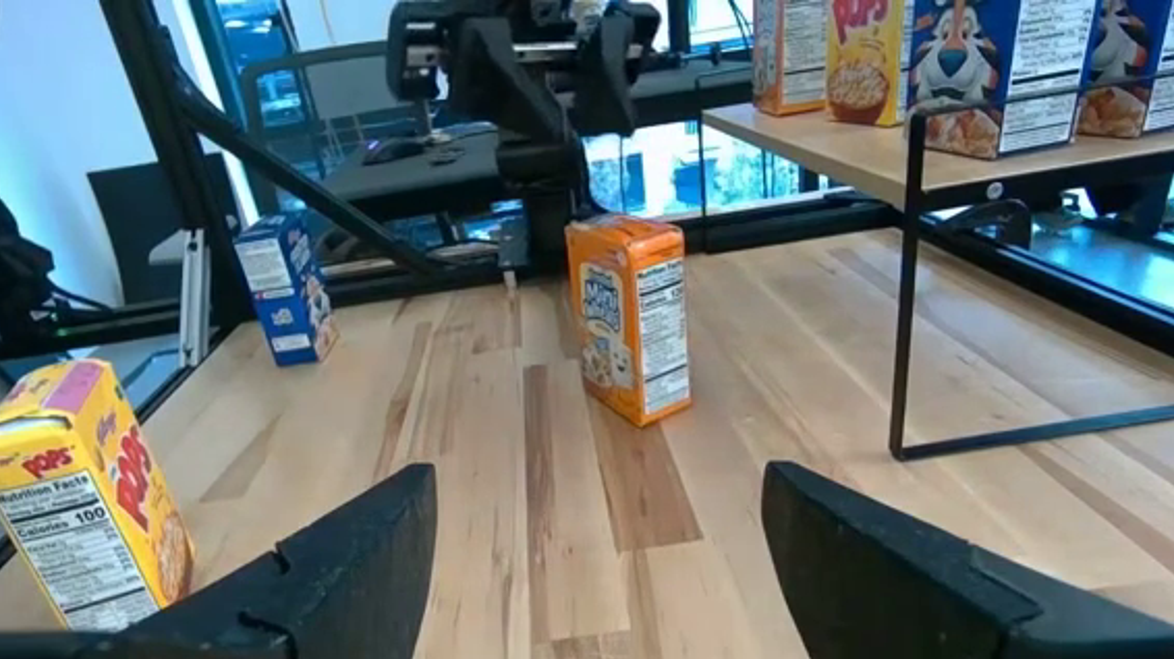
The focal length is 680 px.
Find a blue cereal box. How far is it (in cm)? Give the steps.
Pixel: (285, 278)
Opposite edges: (265, 219), (309, 361)
Apparent size = sqrt((309 - 265)**2 + (361 - 219)**2) = 149 px
Actual size ~ 12.9 cm
Depth = focal length * actual size / apparent size = 680 * 12.9 / 149 = 58.9 cm
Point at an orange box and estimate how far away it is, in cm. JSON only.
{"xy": [783, 102], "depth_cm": 55.1}
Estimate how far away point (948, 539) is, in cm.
7.6
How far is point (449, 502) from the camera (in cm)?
39.4
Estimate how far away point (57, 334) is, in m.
0.76
